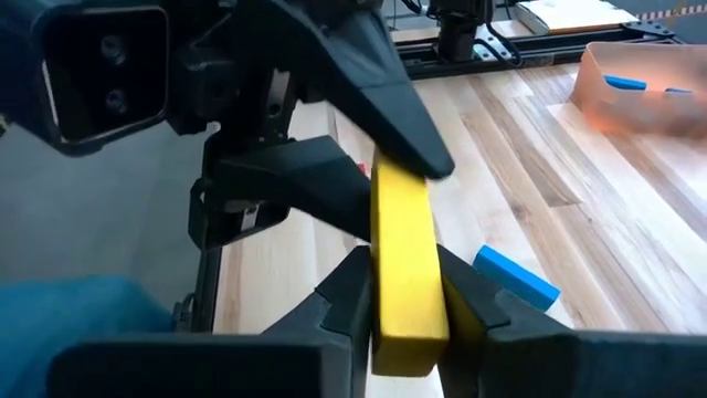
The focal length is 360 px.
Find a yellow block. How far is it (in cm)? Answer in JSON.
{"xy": [411, 331], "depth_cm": 7.5}
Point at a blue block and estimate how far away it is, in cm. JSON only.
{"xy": [516, 280], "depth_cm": 32.5}
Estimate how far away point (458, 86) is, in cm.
57.4
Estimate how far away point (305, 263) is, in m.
0.365
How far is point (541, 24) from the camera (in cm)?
66.3
